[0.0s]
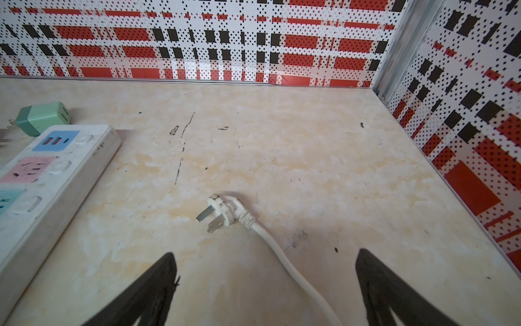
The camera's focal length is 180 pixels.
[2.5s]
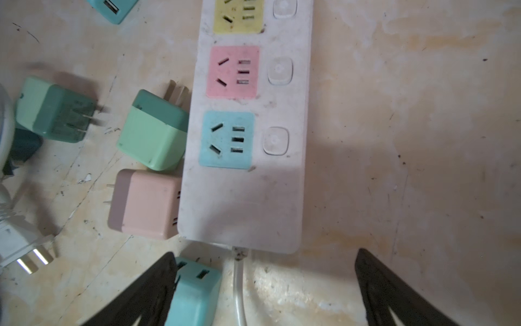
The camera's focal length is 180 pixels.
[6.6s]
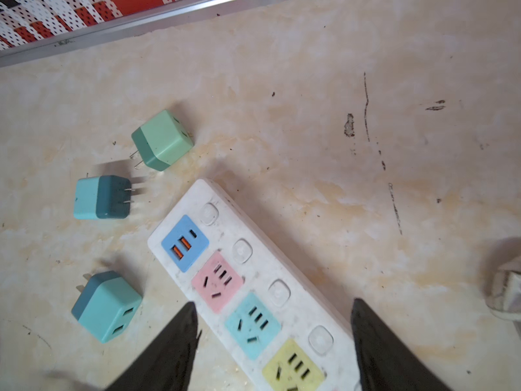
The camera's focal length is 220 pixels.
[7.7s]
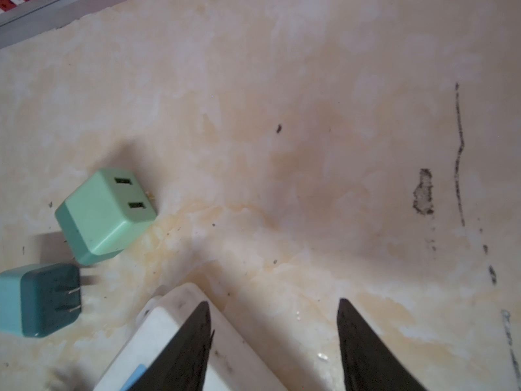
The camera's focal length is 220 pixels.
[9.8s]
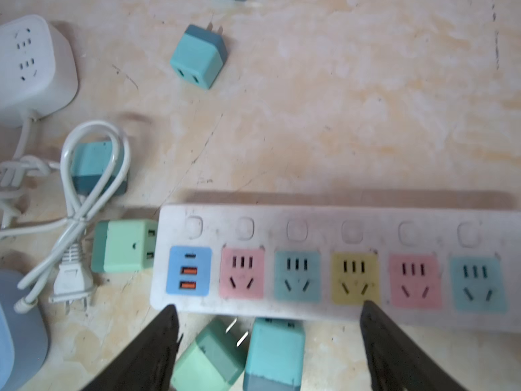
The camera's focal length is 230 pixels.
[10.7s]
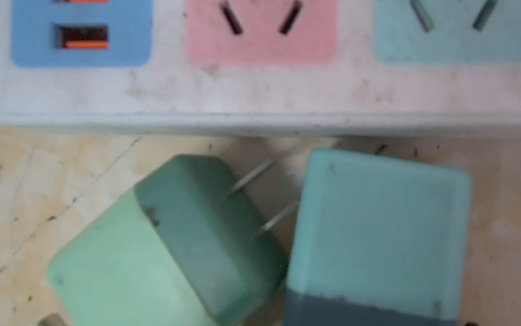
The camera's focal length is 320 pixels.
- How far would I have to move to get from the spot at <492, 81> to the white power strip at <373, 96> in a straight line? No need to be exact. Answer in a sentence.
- The white power strip at <373, 96> lies at a distance from the spot at <492, 81> of about 1 inch.
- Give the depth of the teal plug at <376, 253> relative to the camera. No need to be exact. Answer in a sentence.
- The teal plug at <376, 253> appears at a camera distance of 3 inches.
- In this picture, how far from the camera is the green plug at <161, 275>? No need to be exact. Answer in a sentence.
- Seen from the camera, the green plug at <161, 275> lies at a depth of 3 inches.
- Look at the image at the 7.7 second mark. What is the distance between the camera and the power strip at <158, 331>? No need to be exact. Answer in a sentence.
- The distance from the camera to the power strip at <158, 331> is 5 inches.
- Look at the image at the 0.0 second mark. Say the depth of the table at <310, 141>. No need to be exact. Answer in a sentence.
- From the lens, the table at <310, 141> is about 11 inches away.
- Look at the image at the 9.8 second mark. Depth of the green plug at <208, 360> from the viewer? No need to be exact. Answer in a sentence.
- The photo places the green plug at <208, 360> at a depth of 7 inches.
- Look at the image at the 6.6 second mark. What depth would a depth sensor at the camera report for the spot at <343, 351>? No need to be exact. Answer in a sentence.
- The spot at <343, 351> lies at roughly 6 inches from the camera.
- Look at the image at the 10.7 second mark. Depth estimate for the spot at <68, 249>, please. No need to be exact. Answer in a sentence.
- Measured from the camera, the spot at <68, 249> is 4 inches away.
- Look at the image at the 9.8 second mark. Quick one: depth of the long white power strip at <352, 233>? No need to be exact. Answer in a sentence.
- From the lens, the long white power strip at <352, 233> is about 7 inches away.
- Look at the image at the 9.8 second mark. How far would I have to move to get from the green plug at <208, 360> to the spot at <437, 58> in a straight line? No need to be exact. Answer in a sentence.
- The spot at <437, 58> lies at a distance from the green plug at <208, 360> of about 13 inches.
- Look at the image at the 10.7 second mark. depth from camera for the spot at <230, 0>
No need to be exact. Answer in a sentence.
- Relative to the camera, the spot at <230, 0> sits at a depth of 3 inches.
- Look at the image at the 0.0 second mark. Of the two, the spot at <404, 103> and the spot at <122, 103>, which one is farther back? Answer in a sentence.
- For the spot at <404, 103> versus the spot at <122, 103>, the deeper object is the spot at <404, 103>.
